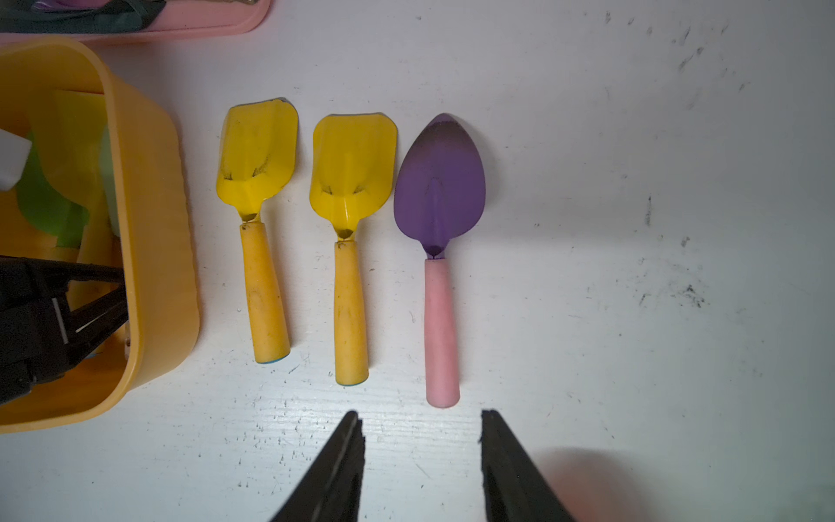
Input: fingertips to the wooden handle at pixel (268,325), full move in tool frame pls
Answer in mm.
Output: 115 mm left / 53 mm down / 114 mm forward
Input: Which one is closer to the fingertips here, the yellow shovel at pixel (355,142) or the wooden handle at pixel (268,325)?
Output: the wooden handle
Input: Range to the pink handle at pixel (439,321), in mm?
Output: ~213 mm
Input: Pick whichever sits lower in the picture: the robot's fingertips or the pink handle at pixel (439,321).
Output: the robot's fingertips
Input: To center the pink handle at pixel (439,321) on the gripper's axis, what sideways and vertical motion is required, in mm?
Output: 14 mm right / 45 mm down
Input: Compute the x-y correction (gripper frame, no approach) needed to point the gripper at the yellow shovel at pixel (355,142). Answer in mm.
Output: 52 mm left / 61 mm up
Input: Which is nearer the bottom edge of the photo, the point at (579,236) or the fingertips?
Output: the fingertips
